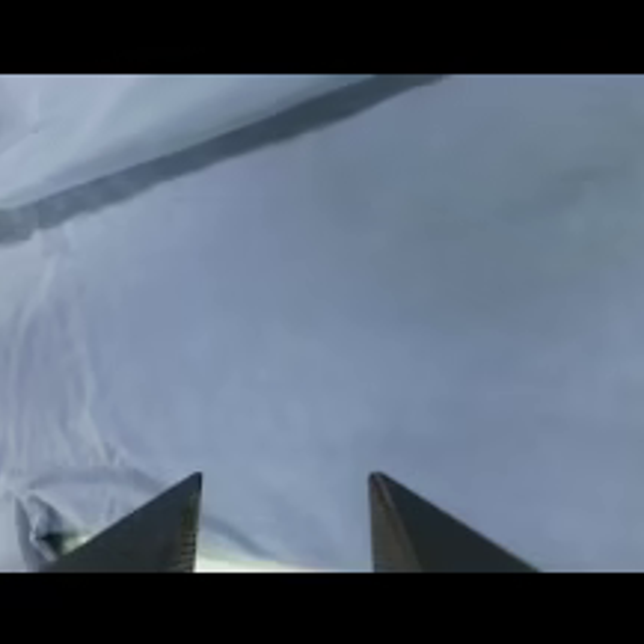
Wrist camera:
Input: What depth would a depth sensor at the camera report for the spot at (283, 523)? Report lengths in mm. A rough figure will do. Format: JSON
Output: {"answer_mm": 326}
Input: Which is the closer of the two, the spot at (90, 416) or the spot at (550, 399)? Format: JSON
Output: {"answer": "spot at (550, 399)"}
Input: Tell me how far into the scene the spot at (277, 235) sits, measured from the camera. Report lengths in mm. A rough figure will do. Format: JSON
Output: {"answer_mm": 305}
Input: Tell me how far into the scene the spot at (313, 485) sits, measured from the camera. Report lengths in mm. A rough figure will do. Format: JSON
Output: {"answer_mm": 310}
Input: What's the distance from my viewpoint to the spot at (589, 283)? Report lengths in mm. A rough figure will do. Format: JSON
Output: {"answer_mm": 229}
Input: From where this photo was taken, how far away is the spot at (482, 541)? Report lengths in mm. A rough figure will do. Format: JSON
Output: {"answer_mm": 145}
